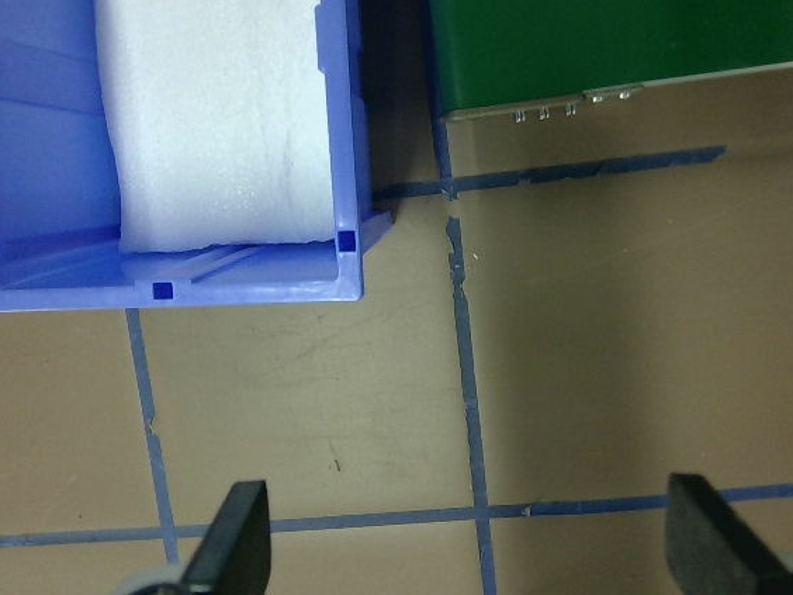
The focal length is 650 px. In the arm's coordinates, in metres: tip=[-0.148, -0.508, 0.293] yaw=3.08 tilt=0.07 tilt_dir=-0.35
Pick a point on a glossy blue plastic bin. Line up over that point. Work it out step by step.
Glossy blue plastic bin: at (40, 173)
Where the gripper would land: (460, 302)
Error right in the picture ≈ -0.232 m
Error up in the picture ≈ 0.092 m
Picture right, in the arm's axes = (cos(yaw), sin(yaw)) = (cos(3.08), sin(3.08)) = (-0.998, 0.062)
Picture up, in the arm's axes = (-sin(yaw), cos(yaw)) = (-0.062, -0.998)
Move = error right * picture right + error up * picture up = -0.232 * (-0.998, 0.062) + 0.092 * (-0.062, -0.998) = (0.226, -0.106) m
New position = tip + move = (-0.148, -0.508) + (0.226, -0.106) = (0.078, -0.614) m
Length of the move = sqrt(0.226^2 + (-0.106)^2) = 0.250 m
Already lined up (within 0.02 m)? 0.250 >= 0.02, so no
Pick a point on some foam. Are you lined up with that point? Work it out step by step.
Foam: at (215, 89)
Where the gripper would land: (460, 302)
Error right in the picture ≈ -0.150 m
Error up in the picture ≈ 0.144 m
Picture right, in the arm's axes = (cos(yaw), sin(yaw)) = (cos(3.08), sin(3.08)) = (-0.998, 0.062)
Picture up, in the arm's axes = (-sin(yaw), cos(yaw)) = (-0.062, -0.998)
Move = error right * picture right + error up * picture up = -0.150 * (-0.998, 0.062) + 0.144 * (-0.062, -0.998) = (0.141, -0.153) m
New position = tip + move = (-0.148, -0.508) + (0.141, -0.153) = (-0.007, -0.661) m
Length of the move = sqrt(0.141^2 + (-0.153)^2) = 0.208 m
Lined up (within 0.02 m)? 0.208 >= 0.02, so no
